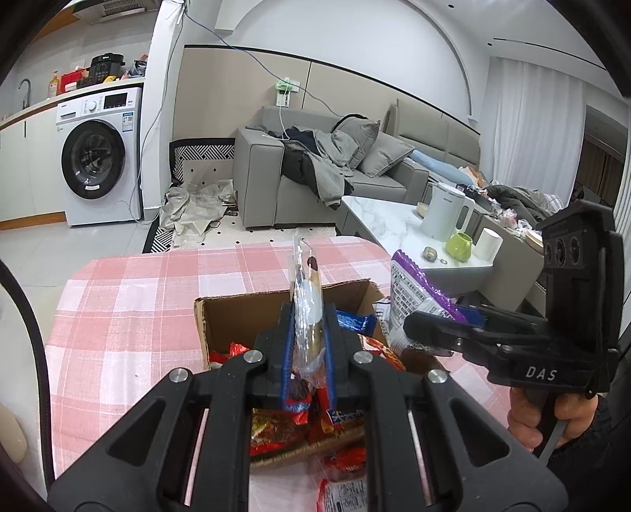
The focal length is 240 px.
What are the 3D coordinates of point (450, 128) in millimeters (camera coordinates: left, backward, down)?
(-1925, -2586, -1626)

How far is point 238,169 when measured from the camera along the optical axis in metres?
1.86

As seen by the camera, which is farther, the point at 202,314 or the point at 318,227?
the point at 318,227

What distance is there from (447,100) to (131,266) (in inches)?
147.57

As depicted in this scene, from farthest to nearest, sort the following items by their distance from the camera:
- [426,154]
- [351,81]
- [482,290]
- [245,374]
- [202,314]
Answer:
1. [426,154]
2. [351,81]
3. [482,290]
4. [202,314]
5. [245,374]

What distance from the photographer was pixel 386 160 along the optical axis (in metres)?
1.97

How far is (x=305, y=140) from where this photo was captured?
1803 mm

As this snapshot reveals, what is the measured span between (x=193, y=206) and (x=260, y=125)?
962 mm

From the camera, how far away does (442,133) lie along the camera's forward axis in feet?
8.44

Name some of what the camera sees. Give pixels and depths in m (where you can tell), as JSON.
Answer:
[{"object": "thin clear biscuit packet", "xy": [305, 311]}, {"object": "red-and-white sachet", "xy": [347, 492]}, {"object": "pink checked tablecloth", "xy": [126, 307], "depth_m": 0.345}, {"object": "open cardboard box", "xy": [275, 311]}, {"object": "purple bag", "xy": [418, 292]}, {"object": "blue wrapper", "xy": [353, 321], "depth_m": 0.336}]

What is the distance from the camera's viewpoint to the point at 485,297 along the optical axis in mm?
1245

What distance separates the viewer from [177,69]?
4.589 ft

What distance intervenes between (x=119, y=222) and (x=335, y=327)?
207.4 centimetres

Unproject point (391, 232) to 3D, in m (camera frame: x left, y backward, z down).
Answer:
(-0.393, -1.104, -0.073)

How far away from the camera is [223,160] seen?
2.13 m

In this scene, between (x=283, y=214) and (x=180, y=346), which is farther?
(x=283, y=214)

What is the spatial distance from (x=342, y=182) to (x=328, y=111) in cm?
103.2

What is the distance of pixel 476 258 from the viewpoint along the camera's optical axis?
3.423 ft
